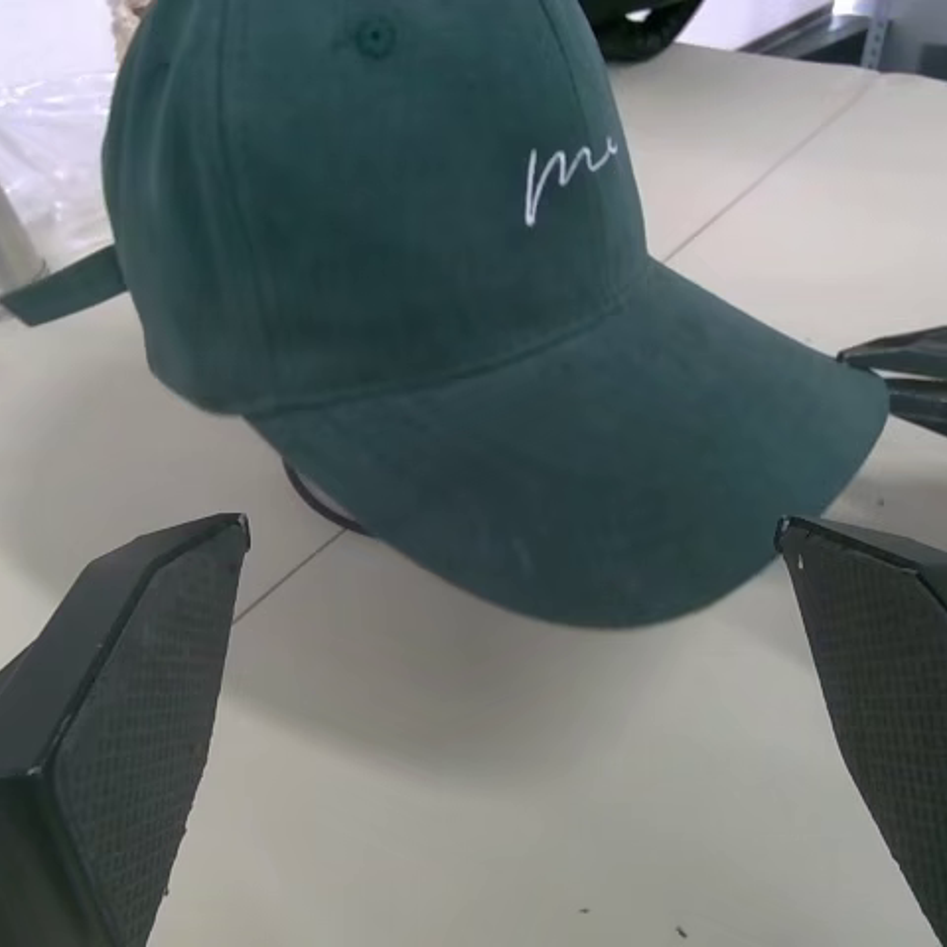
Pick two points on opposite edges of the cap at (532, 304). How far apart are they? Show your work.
Real size ≈ 21.0 cm
Edges: (129, 54), (836, 493)
Size in the image = √((836 − 129)² + (493 − 54)²) = 832 px
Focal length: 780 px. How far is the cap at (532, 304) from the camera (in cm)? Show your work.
Depth = focal length × real size ÷ size in the image = 780 × 21.0 ÷ 832 = 19.7 cm
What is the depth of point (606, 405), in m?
0.211
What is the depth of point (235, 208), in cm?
19.1
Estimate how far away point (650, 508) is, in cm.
19.1
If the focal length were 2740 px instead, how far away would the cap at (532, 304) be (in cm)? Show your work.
Depth = focal length × real size ÷ size in the image = 2740 × 21.0 ÷ 832 = 69.2 cm
